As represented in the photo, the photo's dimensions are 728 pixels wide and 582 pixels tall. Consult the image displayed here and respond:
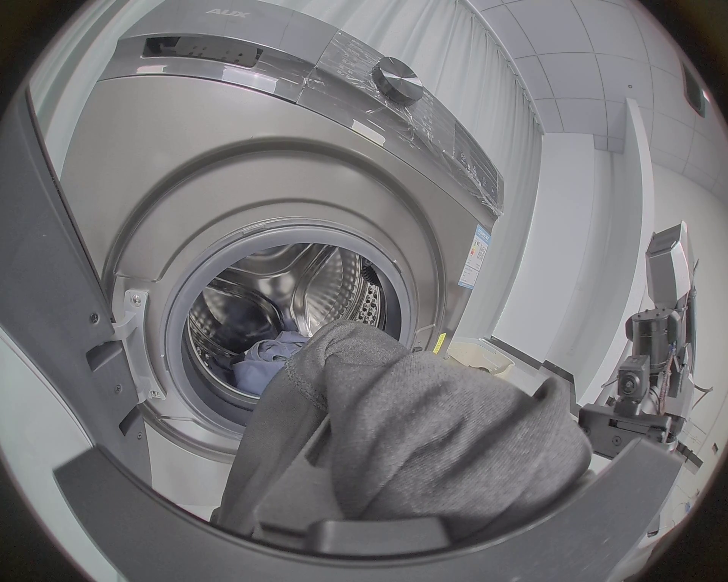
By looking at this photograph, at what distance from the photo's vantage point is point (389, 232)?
0.746ft

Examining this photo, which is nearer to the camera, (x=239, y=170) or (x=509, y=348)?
(x=239, y=170)

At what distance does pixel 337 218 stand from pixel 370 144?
82 millimetres

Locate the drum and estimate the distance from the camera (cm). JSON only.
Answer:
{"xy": [304, 280], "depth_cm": 48.0}

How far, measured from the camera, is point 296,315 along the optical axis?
499 mm

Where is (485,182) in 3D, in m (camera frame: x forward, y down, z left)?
(0.266, -0.177, -0.201)

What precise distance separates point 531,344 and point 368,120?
2579 millimetres

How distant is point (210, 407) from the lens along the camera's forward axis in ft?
0.601

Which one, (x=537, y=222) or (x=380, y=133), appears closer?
(x=380, y=133)

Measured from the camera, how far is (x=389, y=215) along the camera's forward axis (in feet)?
0.713

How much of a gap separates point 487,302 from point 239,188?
2117mm

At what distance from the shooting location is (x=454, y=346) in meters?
0.875

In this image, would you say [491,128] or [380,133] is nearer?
[380,133]

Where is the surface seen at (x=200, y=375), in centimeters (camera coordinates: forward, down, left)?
(20.6, 11.6, 22.2)

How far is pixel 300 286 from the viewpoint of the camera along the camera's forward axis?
1.572 feet

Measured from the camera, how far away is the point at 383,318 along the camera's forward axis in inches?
12.45

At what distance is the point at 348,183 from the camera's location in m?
0.181

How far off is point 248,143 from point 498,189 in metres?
0.392
